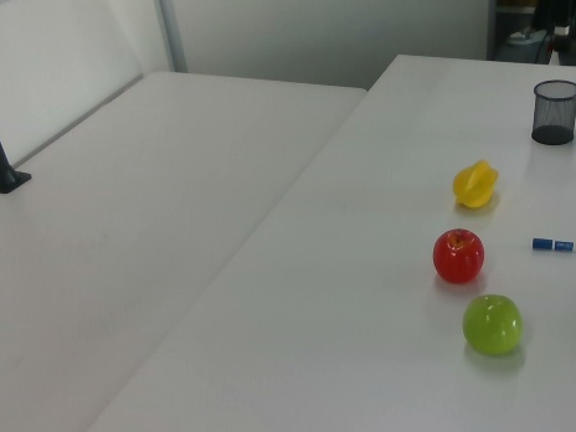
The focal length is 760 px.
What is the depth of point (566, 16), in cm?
99.9
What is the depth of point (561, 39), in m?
1.03
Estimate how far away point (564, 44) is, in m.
1.03
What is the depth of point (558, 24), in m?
1.02
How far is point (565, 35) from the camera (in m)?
1.03
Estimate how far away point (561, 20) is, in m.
1.00
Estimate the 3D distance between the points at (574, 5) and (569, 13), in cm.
2.1
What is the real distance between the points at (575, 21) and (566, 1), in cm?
12.9
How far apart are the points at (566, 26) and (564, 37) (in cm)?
1.5
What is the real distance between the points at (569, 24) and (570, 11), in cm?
1.6
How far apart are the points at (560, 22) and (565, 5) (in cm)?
2.4
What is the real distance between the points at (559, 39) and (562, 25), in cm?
2.0
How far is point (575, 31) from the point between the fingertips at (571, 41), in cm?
4.4
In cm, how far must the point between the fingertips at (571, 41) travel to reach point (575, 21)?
4.7
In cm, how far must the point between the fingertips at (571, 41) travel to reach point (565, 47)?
5.1
